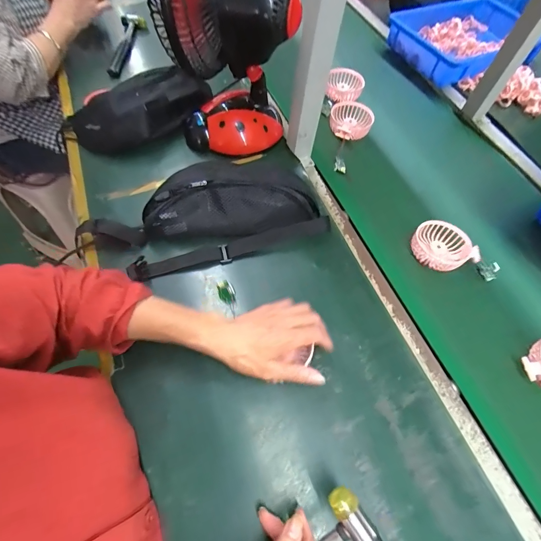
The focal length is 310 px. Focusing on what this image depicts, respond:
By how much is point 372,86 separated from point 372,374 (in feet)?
2.813

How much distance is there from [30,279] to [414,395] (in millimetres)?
473

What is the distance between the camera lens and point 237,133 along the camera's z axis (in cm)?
60.4

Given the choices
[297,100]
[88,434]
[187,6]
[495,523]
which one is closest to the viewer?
[88,434]

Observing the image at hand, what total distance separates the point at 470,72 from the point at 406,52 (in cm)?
16.4

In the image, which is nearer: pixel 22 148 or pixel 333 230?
pixel 333 230

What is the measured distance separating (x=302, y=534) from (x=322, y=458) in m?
0.087

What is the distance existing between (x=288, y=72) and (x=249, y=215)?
0.841ft

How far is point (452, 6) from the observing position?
0.851 meters

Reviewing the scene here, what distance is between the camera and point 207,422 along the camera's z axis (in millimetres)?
383

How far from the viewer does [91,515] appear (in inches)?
9.30

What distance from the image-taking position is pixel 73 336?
1.151ft

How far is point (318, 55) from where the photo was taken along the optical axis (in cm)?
45.4

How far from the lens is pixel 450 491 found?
35.4 cm

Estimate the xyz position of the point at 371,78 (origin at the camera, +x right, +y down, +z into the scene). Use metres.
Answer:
(0.295, -0.560, 0.932)

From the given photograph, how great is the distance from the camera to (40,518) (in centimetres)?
20.4

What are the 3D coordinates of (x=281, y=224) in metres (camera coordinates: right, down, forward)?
(0.018, -0.073, 0.501)

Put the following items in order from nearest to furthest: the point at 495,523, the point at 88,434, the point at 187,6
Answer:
the point at 88,434
the point at 495,523
the point at 187,6

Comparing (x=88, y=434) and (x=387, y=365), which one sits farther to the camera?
(x=387, y=365)

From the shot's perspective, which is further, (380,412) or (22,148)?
(22,148)

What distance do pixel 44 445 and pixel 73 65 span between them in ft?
3.256

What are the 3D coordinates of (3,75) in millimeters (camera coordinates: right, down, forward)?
(-520, -378, 608)

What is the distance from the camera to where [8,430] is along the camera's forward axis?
21.3 cm
